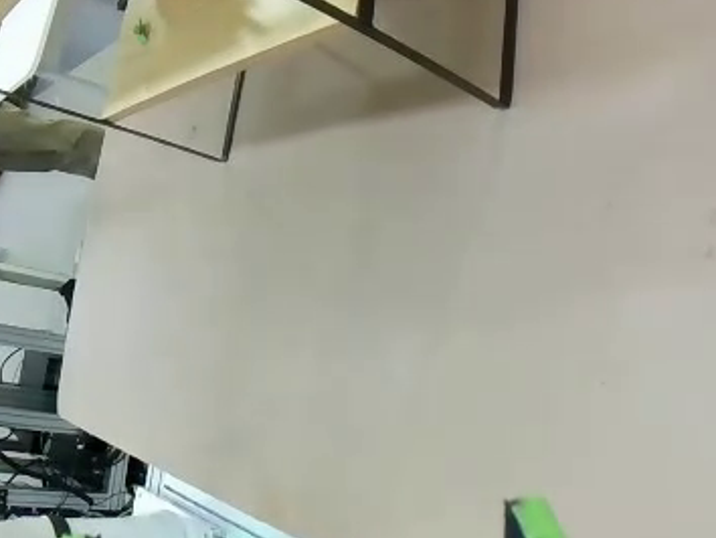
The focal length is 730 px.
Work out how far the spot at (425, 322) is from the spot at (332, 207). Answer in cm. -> Roughly 16.8 centimetres in a straight line.
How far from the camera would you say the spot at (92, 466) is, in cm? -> Approximately 237.7 centimetres.
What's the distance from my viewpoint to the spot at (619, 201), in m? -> The depth is 0.461 metres.
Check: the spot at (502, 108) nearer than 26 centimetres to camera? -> no
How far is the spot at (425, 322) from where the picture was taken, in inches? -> The depth is 22.2 inches.
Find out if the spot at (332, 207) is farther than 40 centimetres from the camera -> yes
